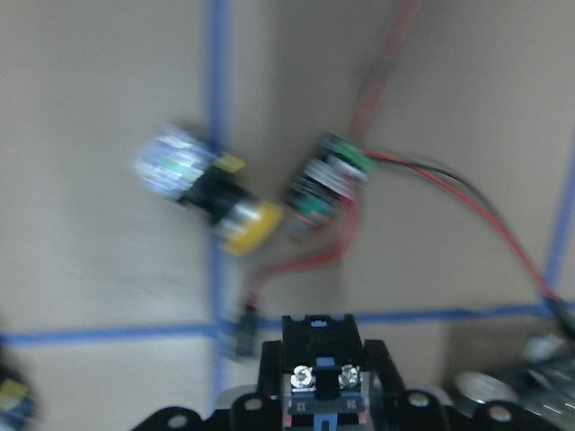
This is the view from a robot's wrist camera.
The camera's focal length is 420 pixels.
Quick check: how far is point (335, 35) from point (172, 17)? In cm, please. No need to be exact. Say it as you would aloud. Nine centimetres.
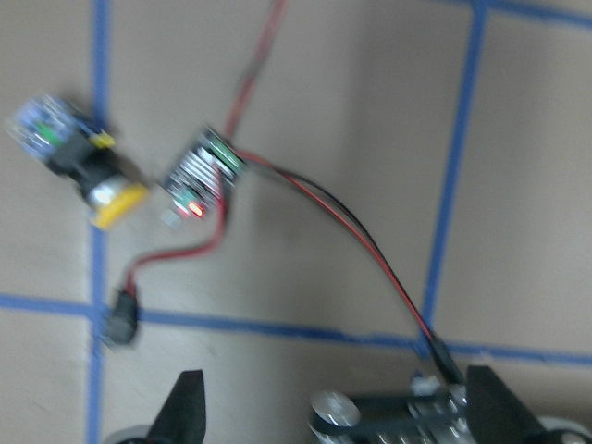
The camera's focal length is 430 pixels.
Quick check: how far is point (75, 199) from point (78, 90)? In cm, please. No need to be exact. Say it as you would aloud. Seven centimetres.
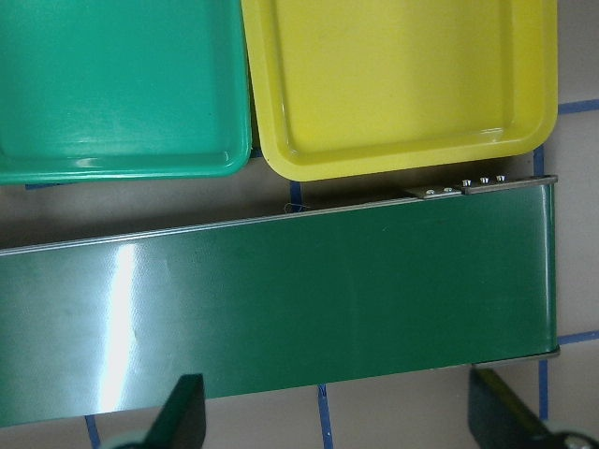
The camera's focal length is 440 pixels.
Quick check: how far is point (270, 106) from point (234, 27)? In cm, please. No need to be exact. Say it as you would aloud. Seven centimetres.
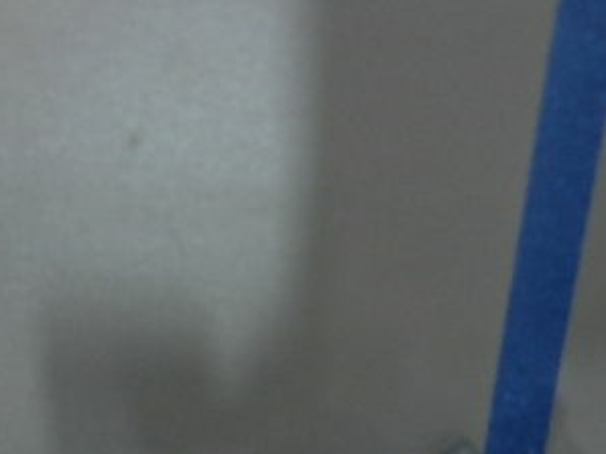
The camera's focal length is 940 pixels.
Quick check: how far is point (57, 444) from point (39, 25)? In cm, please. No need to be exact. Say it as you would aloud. Six centimetres.
